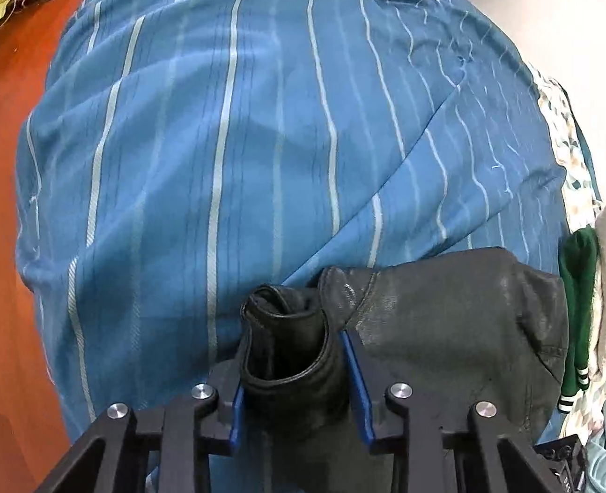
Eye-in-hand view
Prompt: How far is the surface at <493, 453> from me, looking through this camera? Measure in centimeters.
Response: 4.5

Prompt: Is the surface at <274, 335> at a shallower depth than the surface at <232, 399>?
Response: no

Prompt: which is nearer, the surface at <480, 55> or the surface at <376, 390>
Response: surface at <376, 390>

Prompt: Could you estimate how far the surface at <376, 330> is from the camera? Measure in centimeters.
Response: 14.4

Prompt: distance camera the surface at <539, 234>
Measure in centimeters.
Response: 29.5

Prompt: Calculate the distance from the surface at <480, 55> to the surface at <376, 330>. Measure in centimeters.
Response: 47.9

